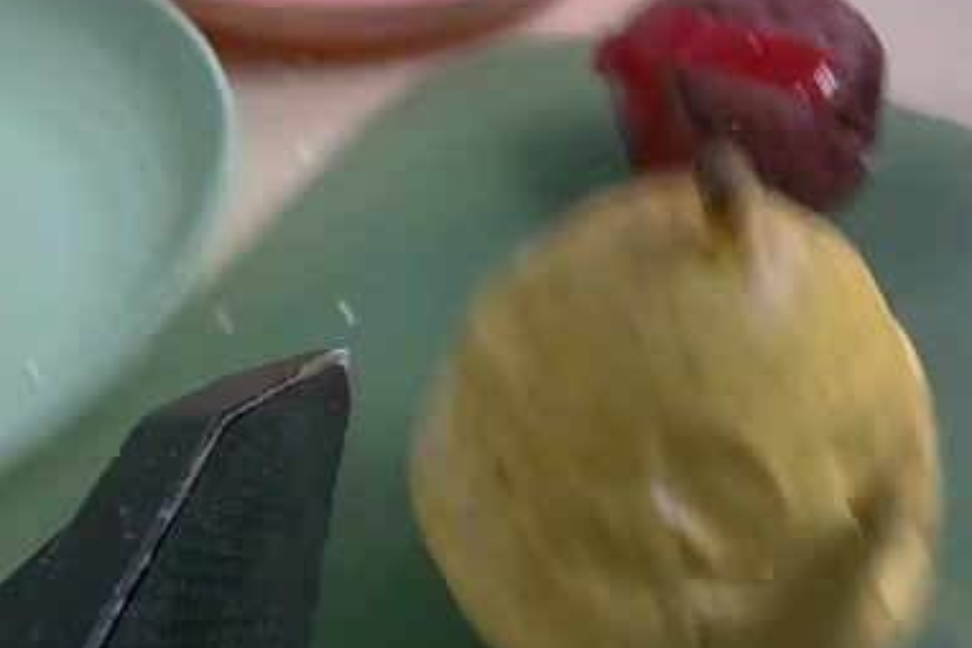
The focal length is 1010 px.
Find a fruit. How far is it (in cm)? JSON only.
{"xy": [674, 452], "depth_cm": 10.6}
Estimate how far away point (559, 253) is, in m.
0.120
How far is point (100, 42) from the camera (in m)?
0.245
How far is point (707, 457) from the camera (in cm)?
10.5
